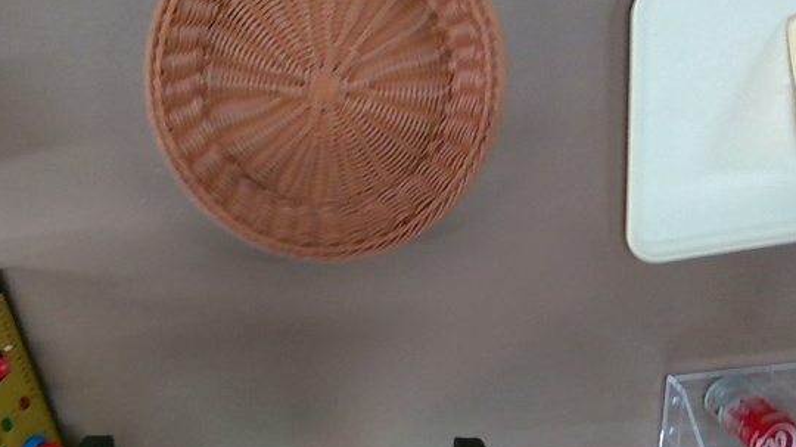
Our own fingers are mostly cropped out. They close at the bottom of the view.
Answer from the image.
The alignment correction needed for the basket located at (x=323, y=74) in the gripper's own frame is 0.7 cm to the right and 15.9 cm up.
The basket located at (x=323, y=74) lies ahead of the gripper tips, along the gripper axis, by 36.9 cm.
